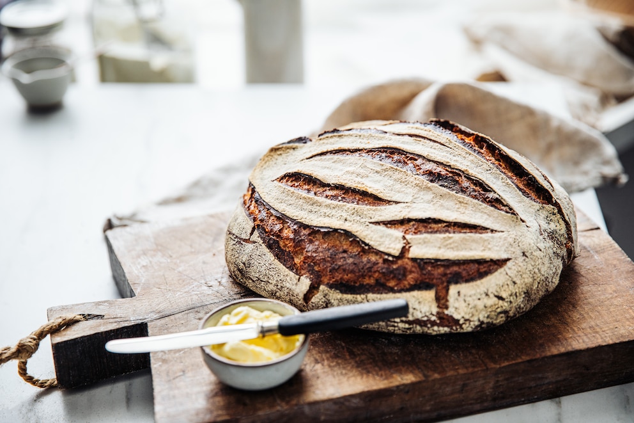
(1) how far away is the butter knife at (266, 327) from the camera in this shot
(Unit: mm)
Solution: 655 millimeters or so.
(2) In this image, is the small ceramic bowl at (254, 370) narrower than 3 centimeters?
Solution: nope
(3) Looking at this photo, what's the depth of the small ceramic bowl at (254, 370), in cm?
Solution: Approximately 64.8 centimeters.
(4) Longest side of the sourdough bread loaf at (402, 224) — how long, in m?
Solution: My estimate is 0.270 meters.
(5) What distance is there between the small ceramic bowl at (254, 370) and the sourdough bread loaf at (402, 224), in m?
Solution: Roughly 0.168 meters in a straight line.
